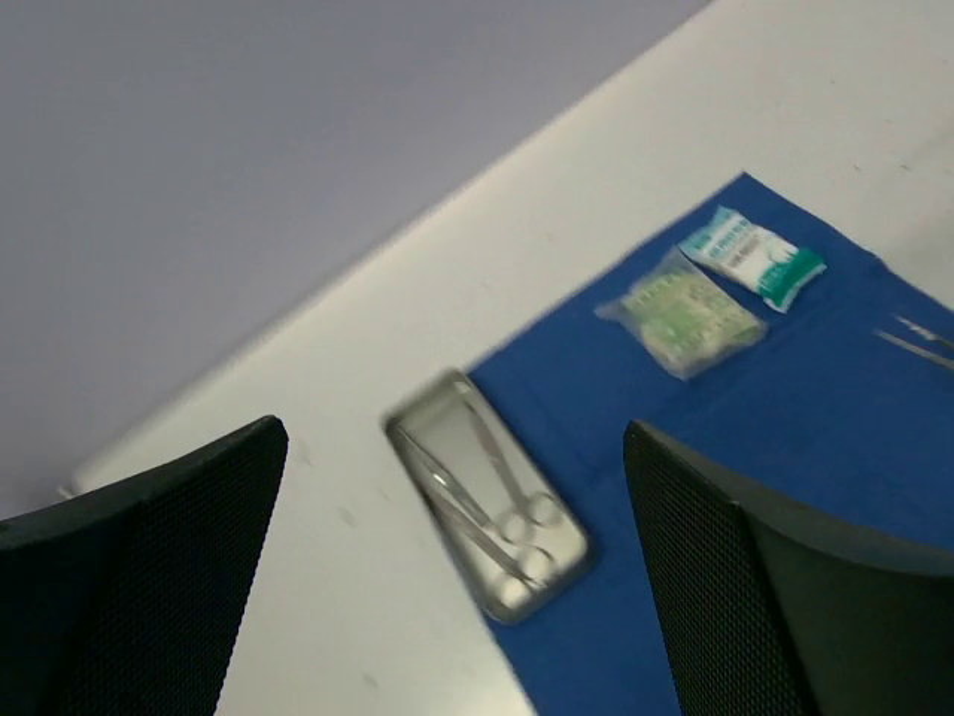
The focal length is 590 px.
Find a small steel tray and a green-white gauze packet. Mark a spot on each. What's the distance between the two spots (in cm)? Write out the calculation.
Small steel tray: at (436, 416), depth ≈ 53.2 cm
Green-white gauze packet: at (734, 246), depth ≈ 49.0 cm
Offset across the image ≈ 29.4 cm
Depth offset = 53.2 - 49.0 = 4.2 cm
Straight-line distance = sqrt(offset across the image^2 + depth offset^2) = sqrt(29.4^2 + 4.2^2) = 29.7 cm
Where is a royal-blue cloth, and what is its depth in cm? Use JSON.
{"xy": [826, 413], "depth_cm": 42.1}
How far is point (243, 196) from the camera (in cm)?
55.7
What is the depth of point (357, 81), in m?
0.540
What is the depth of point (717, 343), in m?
0.459
